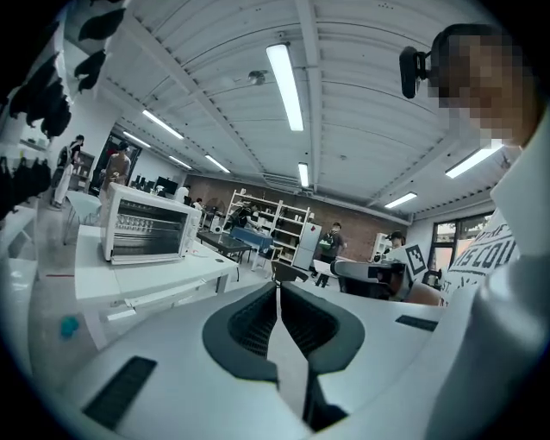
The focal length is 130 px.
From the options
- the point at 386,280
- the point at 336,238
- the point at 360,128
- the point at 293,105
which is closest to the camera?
the point at 386,280

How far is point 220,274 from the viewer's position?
673 millimetres

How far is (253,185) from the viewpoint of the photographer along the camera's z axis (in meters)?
5.033

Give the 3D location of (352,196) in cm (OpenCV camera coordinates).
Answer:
(271.1, -83.1, 414.2)

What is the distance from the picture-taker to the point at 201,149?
12.975 feet

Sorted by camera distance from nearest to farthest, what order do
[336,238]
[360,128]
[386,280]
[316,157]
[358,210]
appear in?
[386,280], [360,128], [316,157], [336,238], [358,210]

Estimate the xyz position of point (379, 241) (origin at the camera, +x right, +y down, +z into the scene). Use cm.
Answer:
(362.9, 74.5, 377.4)

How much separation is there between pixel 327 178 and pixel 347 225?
1.843m

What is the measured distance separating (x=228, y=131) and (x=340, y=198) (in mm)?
4009

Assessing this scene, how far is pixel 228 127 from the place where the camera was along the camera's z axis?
2.417 metres

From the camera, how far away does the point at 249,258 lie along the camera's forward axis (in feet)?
10.551

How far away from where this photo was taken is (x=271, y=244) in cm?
317.6

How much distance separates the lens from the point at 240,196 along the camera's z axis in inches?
193.56

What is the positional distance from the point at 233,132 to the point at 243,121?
0.482 m

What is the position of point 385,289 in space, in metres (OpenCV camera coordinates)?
(0.185, 0.117, 0.163)

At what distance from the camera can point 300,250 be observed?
4.123 m

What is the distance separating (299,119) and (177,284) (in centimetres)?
205.5

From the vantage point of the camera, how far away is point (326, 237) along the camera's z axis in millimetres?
3282

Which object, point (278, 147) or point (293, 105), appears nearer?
point (293, 105)

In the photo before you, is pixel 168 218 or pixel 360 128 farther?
pixel 360 128

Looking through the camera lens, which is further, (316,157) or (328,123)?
(316,157)

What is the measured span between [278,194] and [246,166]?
1612 mm

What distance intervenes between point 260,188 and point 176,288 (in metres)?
4.839
